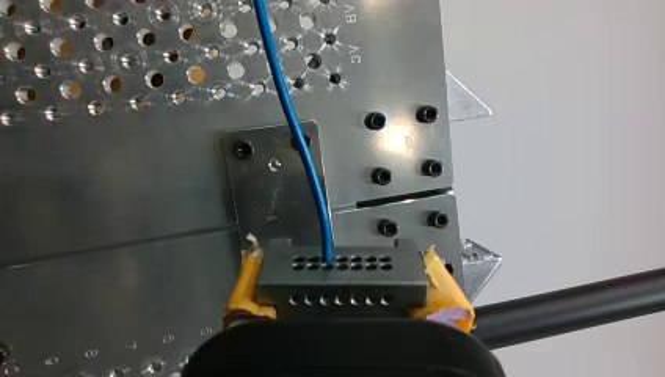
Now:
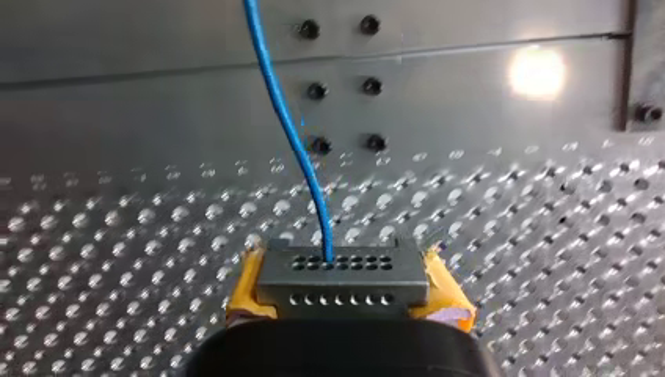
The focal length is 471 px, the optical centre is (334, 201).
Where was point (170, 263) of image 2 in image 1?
out of view
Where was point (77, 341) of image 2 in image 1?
out of view
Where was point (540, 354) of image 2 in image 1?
out of view
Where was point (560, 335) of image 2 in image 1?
out of view
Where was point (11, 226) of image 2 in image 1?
out of view
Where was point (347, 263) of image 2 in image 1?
on the gripper
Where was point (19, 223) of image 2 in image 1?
out of view
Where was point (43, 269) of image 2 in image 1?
out of view
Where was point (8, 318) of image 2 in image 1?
out of view
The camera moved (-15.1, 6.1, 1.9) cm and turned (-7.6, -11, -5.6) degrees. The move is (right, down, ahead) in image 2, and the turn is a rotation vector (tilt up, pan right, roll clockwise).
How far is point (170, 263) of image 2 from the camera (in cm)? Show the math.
Match in image 1: out of view, so can't triangulate
Depth ≈ 28.6 cm
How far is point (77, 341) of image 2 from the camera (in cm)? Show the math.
Match in image 1: out of view, so can't triangulate
Depth ≈ 30.4 cm
